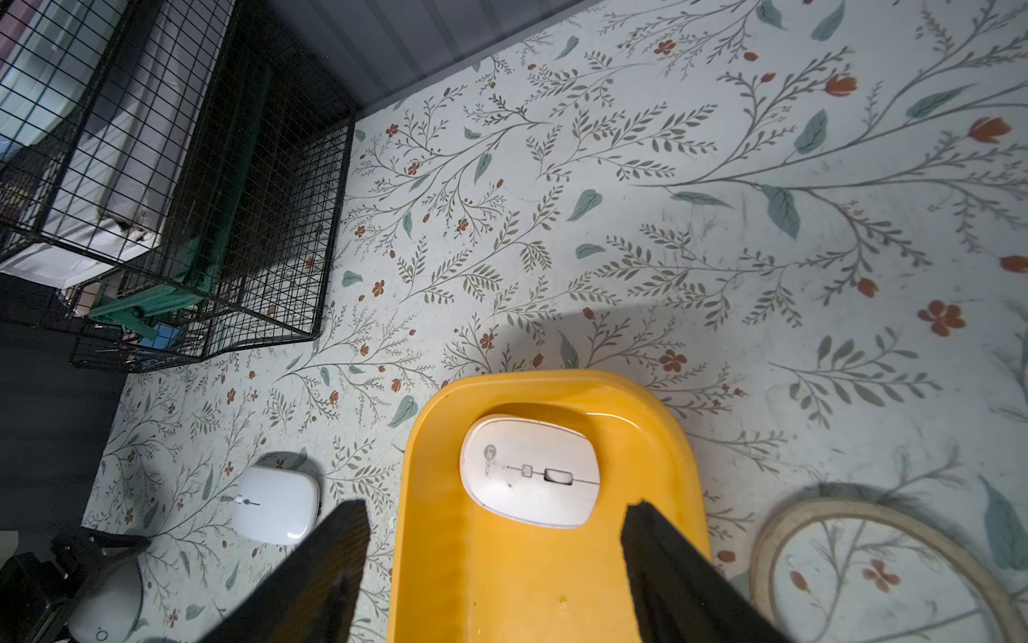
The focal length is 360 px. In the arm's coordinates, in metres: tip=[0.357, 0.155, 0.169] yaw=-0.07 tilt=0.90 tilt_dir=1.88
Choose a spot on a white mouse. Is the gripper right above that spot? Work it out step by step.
White mouse: at (530, 470)
Where the gripper would land: (601, 485)
Gap right in the image: about -0.041 m
Gap up in the image: about 0.007 m
Image right, in the arm's axes = (cos(yaw), sin(yaw)) = (cos(-0.07), sin(-0.07)) = (0.998, -0.070)
Image up, in the arm's axes = (-sin(yaw), cos(yaw)) = (0.070, 0.998)
Move = gap right * image right + gap up * image up = -0.041 * (0.998, -0.070) + 0.007 * (0.070, 0.998) = (-0.040, 0.010) m
New position = tip + move = (0.357, 0.155) + (-0.040, 0.010) = (0.317, 0.165) m
Distance to move = sqrt((-0.040)^2 + 0.010^2) = 0.041 m
Lined up (within 0.02 m)? 0.041 >= 0.02, so no
